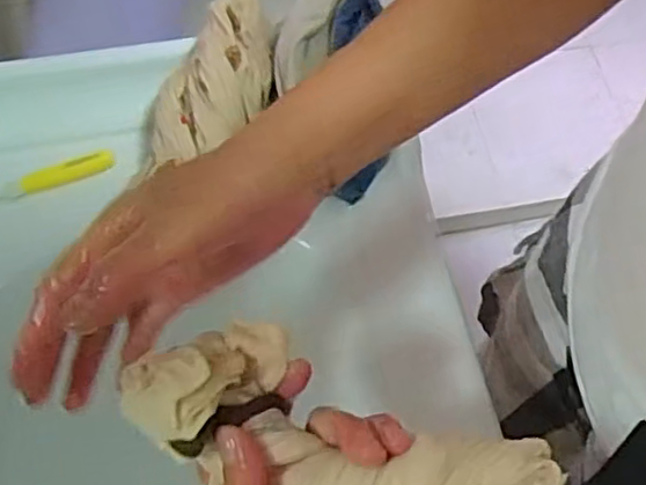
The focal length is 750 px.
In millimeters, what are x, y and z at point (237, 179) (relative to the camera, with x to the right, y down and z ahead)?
(-39, -29, 346)

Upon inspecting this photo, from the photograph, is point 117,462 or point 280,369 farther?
point 117,462

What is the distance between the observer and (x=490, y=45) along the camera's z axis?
1.211 feet

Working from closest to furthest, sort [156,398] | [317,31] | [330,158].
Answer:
[156,398], [330,158], [317,31]

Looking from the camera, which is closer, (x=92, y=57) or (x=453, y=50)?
(x=453, y=50)

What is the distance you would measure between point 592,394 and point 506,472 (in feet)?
0.491

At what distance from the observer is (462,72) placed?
0.368m

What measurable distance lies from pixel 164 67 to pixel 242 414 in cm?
34.3

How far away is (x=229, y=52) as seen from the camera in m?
0.538

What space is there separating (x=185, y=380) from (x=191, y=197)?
0.084 meters

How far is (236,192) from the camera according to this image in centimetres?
34.6

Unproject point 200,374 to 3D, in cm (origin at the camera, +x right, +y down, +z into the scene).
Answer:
(-5.0, 5.4, 30.6)

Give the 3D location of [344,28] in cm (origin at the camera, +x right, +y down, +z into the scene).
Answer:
(1.5, -15.1, 53.7)

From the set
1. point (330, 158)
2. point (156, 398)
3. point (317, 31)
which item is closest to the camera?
point (156, 398)

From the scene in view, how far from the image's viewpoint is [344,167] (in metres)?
0.362

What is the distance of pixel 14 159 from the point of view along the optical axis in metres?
0.579

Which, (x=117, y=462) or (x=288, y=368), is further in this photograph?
(x=117, y=462)

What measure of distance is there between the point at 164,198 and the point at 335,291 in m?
0.235

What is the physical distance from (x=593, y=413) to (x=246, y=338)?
22.2 centimetres

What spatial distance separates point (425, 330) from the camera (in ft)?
1.731

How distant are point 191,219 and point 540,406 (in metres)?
0.438

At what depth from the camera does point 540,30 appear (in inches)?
14.75

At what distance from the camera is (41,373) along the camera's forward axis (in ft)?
1.135
